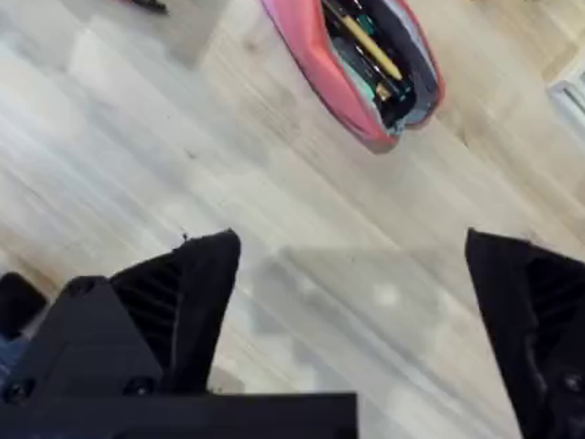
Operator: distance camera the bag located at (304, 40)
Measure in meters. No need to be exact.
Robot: It's roughly 0.49 meters from the lens.
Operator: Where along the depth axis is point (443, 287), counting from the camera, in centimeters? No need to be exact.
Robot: Depth: 54 centimeters.
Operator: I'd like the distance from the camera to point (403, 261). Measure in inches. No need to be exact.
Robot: It's roughly 21 inches from the lens.
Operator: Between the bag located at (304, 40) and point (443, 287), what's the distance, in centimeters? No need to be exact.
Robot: approx 30 centimeters
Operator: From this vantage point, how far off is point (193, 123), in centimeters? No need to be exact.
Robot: It's roughly 53 centimeters from the lens.
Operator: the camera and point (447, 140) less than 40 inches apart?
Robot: Yes.
